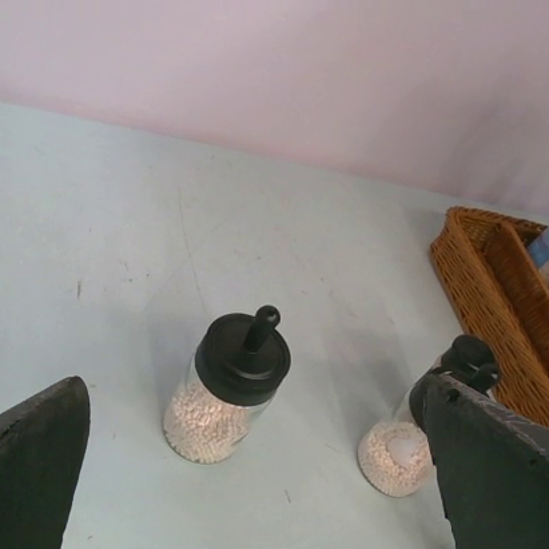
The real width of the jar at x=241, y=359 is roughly 5.8 cm.
